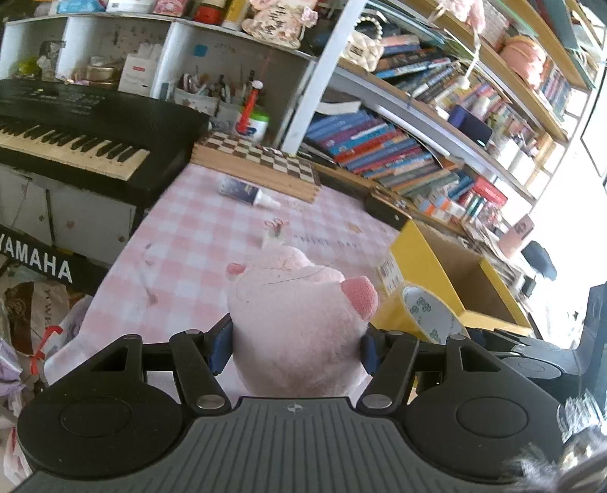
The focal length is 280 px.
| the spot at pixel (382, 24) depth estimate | 20.3 inches |
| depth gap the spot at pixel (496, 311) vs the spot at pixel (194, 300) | 5.5 inches |
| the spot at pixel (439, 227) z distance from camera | 33.7 inches |
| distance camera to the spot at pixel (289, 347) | 4.3 inches |
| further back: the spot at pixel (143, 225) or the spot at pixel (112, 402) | the spot at pixel (143, 225) |
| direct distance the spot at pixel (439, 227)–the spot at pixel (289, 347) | 35.5 inches |
